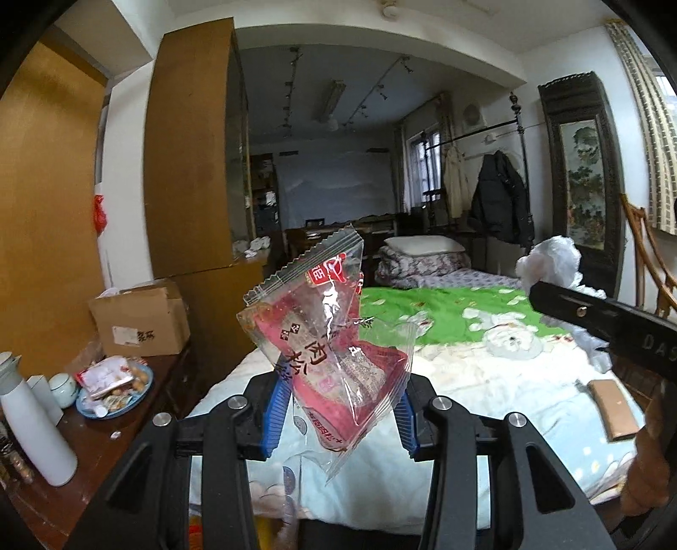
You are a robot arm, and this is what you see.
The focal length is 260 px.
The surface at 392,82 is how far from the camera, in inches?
Depth: 84.6 inches.

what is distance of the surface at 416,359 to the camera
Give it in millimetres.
Estimated at 539 millimetres.

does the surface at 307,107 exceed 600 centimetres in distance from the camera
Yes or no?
no

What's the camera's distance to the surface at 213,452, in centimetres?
Maybe 5.4 centimetres.

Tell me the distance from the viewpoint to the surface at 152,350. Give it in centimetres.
I'd estimate 79.8 centimetres.

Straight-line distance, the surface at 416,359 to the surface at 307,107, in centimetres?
Just about 329.1 centimetres.

